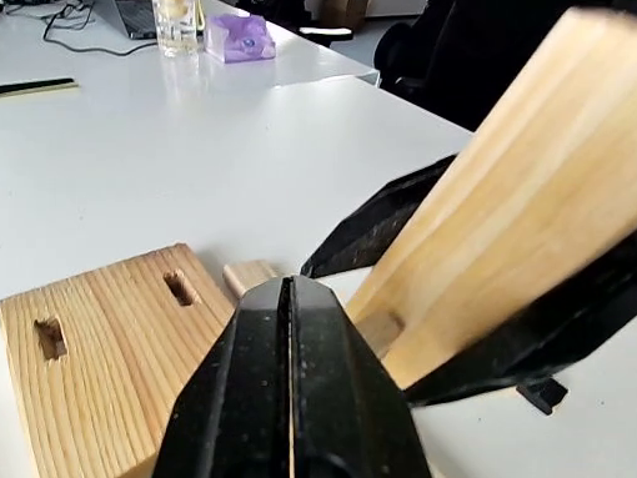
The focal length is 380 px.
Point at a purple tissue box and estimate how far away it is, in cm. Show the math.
Location: (234, 38)
Edge pixels: (205, 39), (271, 39)
Apparent span = 271 - 205 = 66 px
Physical span ≈ 12.9 cm
Depth = focal length × physical span / apparent span = 380 × 12.9 / 66 = 74.3 cm
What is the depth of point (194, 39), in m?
0.73
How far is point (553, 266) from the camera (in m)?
0.09
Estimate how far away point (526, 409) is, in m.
0.25
